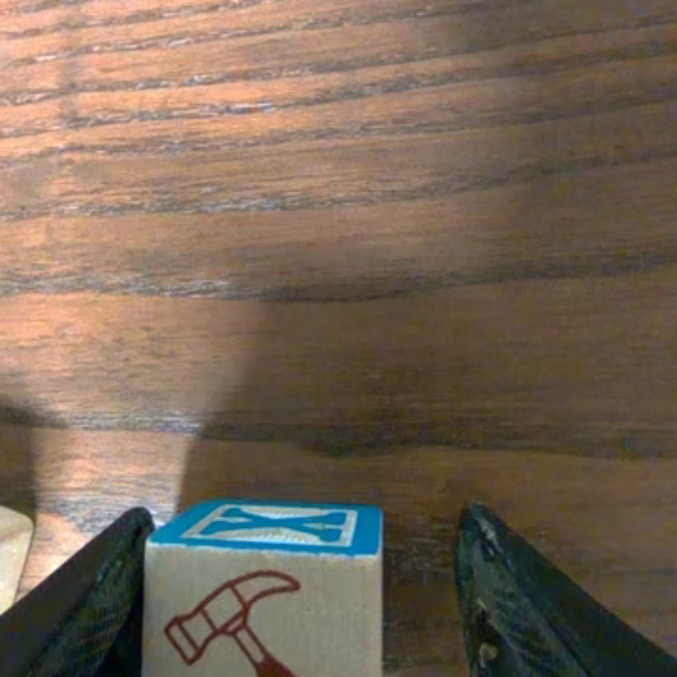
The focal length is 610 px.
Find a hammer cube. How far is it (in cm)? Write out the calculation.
Location: (260, 565)
Endpoints: (145, 588), (380, 588)
Size in pixels = 380 − 145 = 235 px
Real size ≈ 2.9 cm
Distance = focal length × real size / size in pixels = 610 × 2.9 / 235 = 7.5 cm
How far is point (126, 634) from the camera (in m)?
0.082
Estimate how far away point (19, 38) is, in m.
0.119
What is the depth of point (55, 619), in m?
0.062
